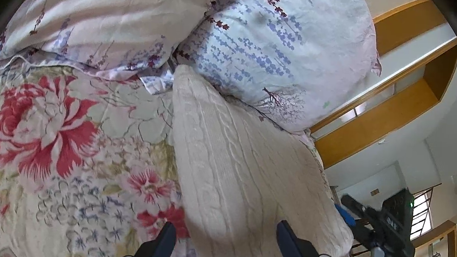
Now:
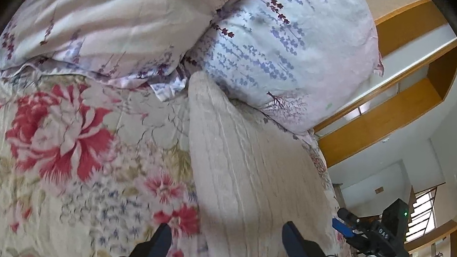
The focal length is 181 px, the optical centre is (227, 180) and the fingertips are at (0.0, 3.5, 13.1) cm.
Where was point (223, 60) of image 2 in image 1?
[217, 53]
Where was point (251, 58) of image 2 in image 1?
[246, 52]
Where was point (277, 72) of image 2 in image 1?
[273, 66]
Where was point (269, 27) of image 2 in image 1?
[265, 20]
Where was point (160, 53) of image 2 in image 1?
[151, 43]
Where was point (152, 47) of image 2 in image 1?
[142, 37]
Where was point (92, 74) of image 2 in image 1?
[80, 65]
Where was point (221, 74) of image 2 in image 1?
[214, 68]
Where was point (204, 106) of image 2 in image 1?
[184, 97]
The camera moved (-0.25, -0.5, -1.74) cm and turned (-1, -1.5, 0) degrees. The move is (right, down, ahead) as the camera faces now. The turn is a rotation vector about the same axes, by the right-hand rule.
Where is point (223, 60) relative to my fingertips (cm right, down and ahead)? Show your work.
Same point in image 1: (217, 53)
Lens distortion: too large to triangulate
Depth by eye ~ 21.8 cm
Right of the camera ~ -0.5 cm
Down from the camera ~ -17.2 cm
From the fingertips = (right, down, depth) - fingertips = (-0.5, -17.2, 21.8) - (0.0, 3.5, 13.1) = (-0.5, -20.7, 8.7) cm
Would the fingertips close on that exact spot? no
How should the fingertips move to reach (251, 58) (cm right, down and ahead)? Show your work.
Same point in image 1: (246, 52)
Lens distortion: too large to triangulate
Depth by eye ~ 22.5 cm
Right of the camera ~ 3.6 cm
Down from the camera ~ -18.3 cm
From the fingertips = (right, down, depth) - fingertips = (3.6, -18.3, 22.5) - (0.0, 3.5, 13.1) = (3.6, -21.8, 9.4) cm
Would the fingertips close on that exact spot? no
